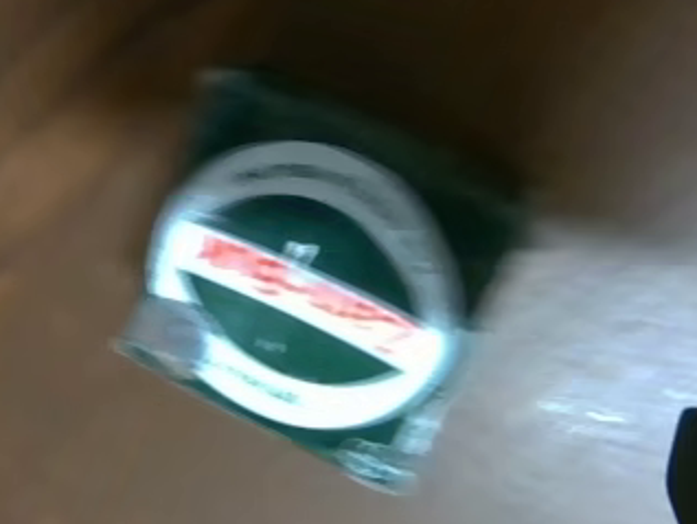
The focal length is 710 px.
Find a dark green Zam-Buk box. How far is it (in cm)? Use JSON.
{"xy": [332, 240], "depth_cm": 12.5}
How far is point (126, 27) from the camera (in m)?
0.15
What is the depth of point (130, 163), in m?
0.16
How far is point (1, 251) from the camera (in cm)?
17.9
